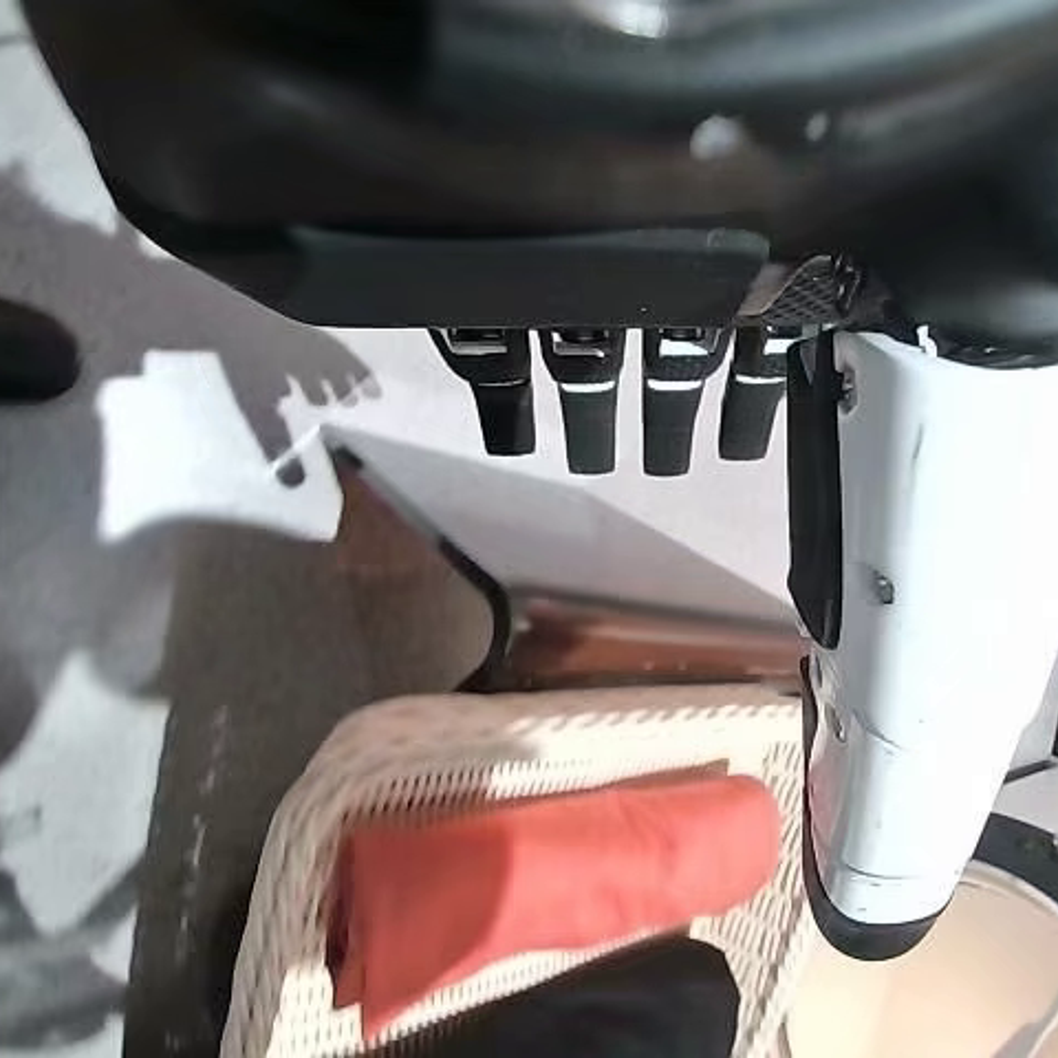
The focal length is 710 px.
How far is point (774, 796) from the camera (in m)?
0.38
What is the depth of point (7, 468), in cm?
44.0
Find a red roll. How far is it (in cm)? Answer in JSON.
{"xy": [556, 884], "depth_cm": 28.8}
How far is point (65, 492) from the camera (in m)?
0.46
